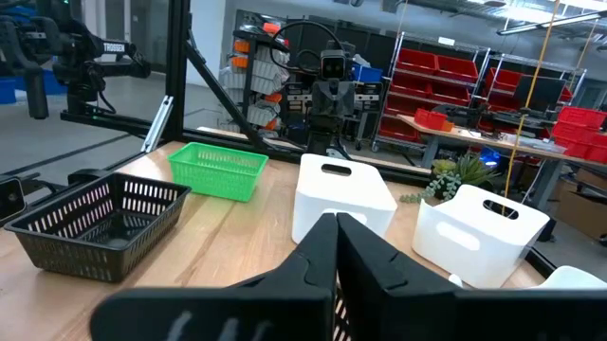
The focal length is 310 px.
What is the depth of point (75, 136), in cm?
297.1
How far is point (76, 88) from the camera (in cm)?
71.8
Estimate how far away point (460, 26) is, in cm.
408.7
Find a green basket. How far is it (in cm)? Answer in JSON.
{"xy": [220, 170], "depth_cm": 48.1}
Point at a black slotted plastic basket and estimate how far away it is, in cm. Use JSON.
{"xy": [115, 230], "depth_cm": 36.9}
